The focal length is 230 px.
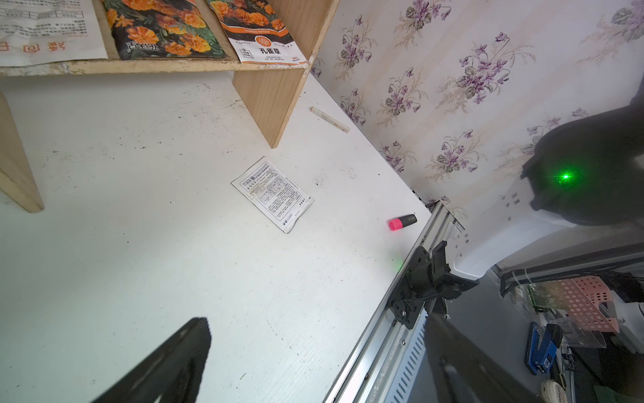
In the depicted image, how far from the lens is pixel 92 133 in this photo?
37.9 centimetres

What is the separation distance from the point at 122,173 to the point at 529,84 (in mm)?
857

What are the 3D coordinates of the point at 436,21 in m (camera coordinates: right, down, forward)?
(0.304, -0.423, 0.576)

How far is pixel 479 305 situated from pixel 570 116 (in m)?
0.473

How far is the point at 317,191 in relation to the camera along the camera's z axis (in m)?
0.537

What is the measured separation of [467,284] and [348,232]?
0.793 ft

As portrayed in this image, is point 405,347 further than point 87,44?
Yes

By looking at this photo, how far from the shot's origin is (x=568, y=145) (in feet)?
0.830

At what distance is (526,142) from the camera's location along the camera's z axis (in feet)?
1.873

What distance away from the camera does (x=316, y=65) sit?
824 millimetres

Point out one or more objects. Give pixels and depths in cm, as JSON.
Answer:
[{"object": "pink highlighter", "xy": [400, 222], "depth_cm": 59.9}]

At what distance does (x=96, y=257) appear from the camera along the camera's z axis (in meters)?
0.312

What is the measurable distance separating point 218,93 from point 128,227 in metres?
0.340

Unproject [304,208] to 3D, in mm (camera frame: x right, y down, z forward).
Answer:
(-31, 19, 499)

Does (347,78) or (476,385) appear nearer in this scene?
(476,385)

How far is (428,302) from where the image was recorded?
53.2 cm

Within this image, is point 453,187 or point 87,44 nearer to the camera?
point 87,44

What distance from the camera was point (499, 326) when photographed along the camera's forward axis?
1.990 feet
